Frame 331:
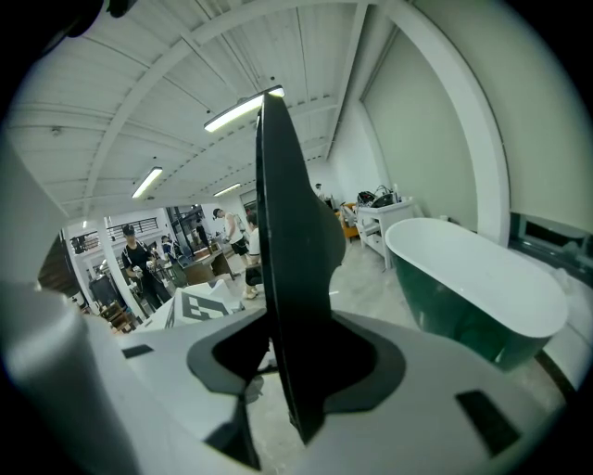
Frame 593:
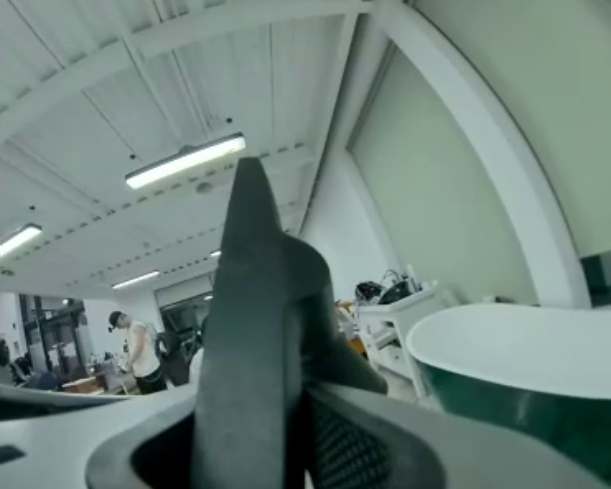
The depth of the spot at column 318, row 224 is 4.62 metres.
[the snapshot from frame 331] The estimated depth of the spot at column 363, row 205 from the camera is 1.93 metres.
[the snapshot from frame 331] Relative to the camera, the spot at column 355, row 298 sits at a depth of 1.35 metres.
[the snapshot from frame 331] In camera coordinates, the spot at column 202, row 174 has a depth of 3.33 metres.
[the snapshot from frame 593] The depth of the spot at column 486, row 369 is 1.11 metres.
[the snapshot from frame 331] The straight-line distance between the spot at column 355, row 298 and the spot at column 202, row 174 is 4.57 metres.
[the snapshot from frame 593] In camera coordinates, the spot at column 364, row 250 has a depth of 3.12 metres.
